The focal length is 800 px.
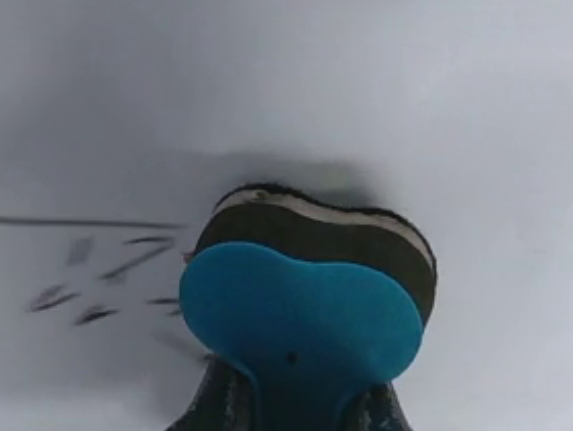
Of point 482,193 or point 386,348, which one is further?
point 482,193

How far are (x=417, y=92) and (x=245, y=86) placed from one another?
0.088 ft

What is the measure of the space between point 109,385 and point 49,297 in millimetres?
25

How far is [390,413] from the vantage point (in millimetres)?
109

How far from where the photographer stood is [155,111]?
0.125 meters

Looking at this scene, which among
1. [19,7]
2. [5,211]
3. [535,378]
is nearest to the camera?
[19,7]

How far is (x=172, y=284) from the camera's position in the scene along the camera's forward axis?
0.145 meters

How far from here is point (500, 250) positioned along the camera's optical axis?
5.76 inches

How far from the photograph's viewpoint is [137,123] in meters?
0.126

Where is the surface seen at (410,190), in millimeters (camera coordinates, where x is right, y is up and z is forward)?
(21, 4, 137)

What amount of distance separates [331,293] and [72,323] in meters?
0.058

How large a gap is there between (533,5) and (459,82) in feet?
0.052

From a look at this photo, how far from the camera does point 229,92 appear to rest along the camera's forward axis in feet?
0.409

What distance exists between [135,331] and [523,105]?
0.081m

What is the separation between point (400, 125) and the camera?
0.130 meters

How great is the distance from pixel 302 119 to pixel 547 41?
0.040 metres

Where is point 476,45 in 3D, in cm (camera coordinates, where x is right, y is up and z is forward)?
(2.9, 2.6, 12.3)

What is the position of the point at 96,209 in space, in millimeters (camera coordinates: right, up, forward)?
(-31, 1, 134)

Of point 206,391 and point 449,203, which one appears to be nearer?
point 206,391

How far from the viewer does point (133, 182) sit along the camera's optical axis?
0.432ft

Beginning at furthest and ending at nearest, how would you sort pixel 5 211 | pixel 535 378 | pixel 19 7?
pixel 535 378, pixel 5 211, pixel 19 7

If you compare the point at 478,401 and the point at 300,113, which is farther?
the point at 478,401

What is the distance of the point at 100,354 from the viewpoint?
15.5cm
